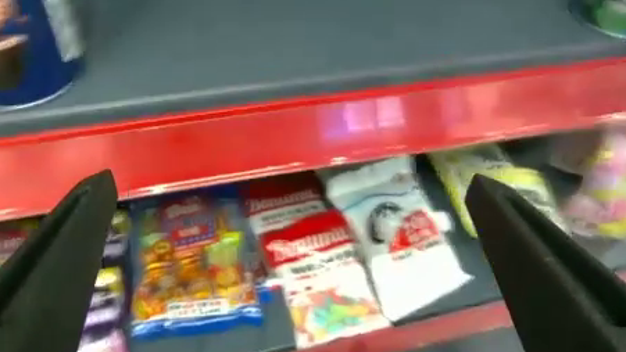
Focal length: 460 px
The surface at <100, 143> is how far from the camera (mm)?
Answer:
213 mm.
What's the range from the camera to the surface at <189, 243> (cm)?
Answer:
58.8 cm.
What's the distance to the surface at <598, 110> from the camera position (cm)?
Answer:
30.5 cm.
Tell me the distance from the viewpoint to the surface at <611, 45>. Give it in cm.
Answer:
29.7 cm.
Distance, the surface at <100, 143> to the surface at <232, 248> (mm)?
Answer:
402 mm.
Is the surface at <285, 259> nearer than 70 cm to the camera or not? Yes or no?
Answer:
Yes.
